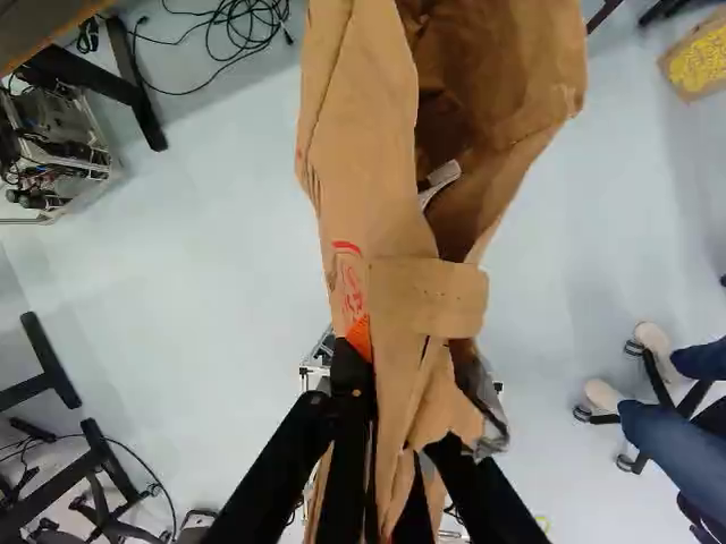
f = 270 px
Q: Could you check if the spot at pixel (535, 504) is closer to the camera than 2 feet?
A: no
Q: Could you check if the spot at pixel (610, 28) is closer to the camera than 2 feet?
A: no
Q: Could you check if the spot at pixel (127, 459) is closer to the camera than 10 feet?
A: yes
